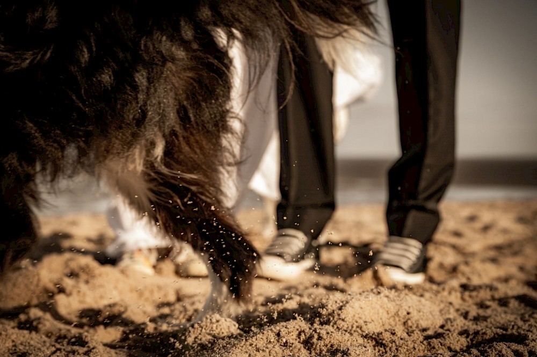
[INFO] depth of the gray sneaker located at (x=287, y=256) (feet): 6
